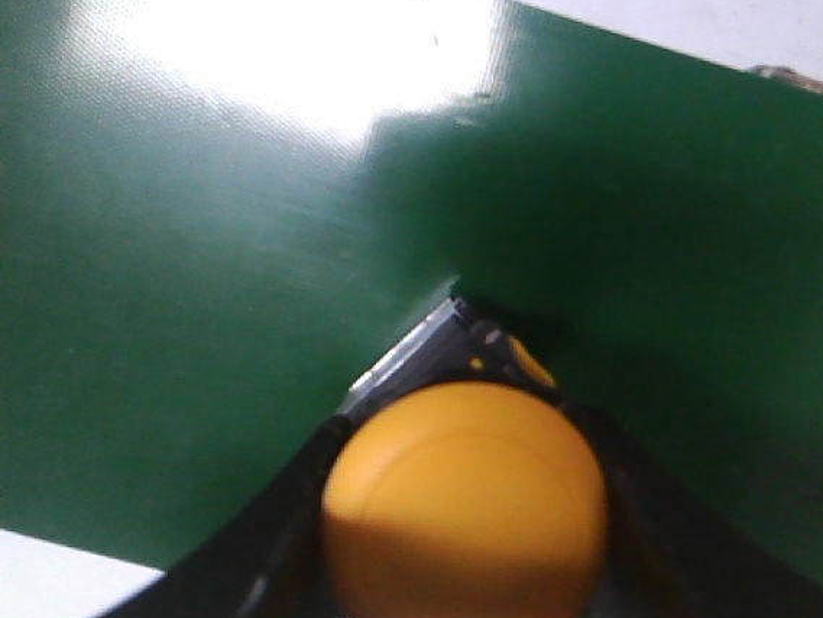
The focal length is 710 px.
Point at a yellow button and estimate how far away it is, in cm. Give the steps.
Position in the image: (465, 521)
Endpoints: (324, 510), (605, 510)
Size in the image = 605 - 324 = 281 px
True size ≈ 3.5 cm
Depth = focal length × true size / size in the image = 710 × 3.5 / 281 = 8.8 cm
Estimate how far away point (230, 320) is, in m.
0.16
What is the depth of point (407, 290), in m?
0.16
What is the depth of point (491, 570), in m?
0.09
